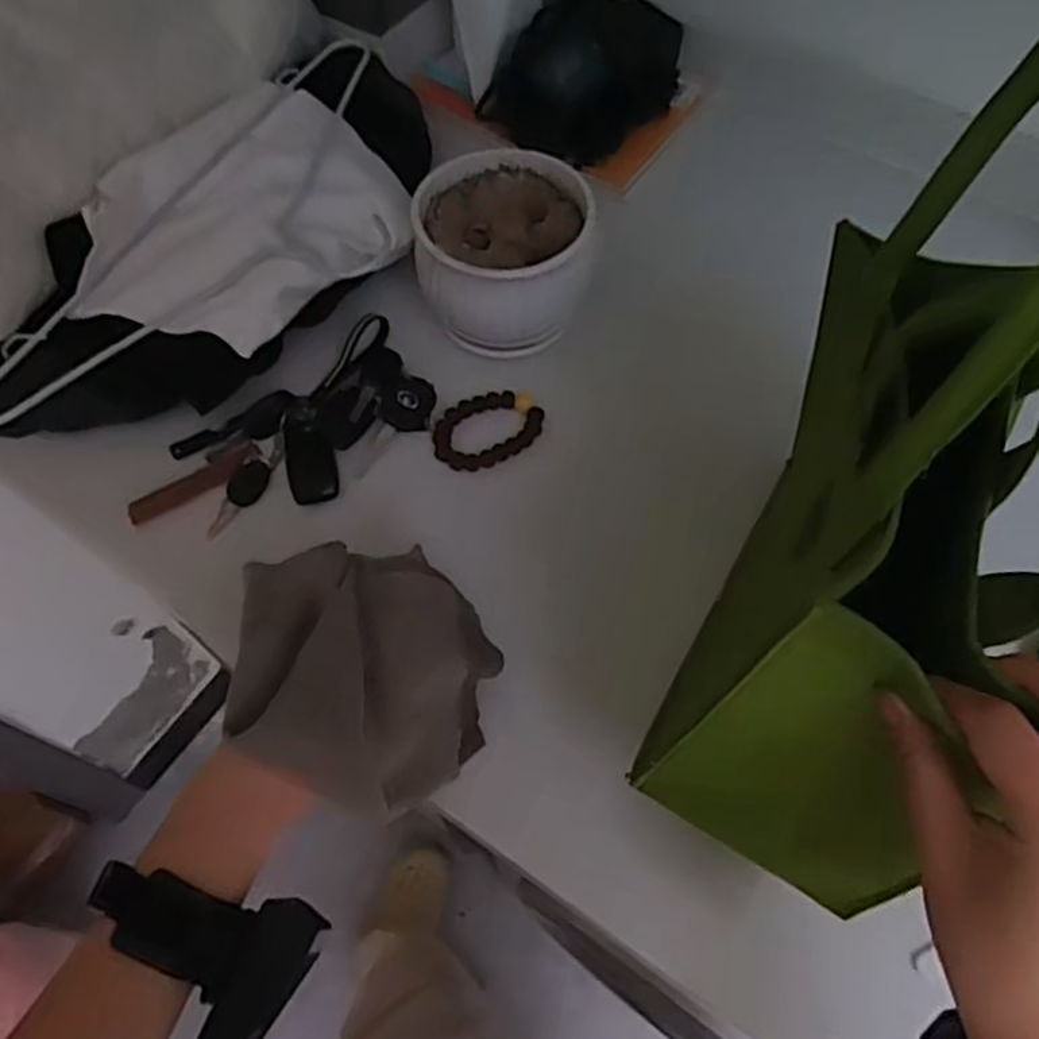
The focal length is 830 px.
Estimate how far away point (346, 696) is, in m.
0.43
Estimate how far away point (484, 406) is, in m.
0.63
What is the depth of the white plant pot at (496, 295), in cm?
64.7
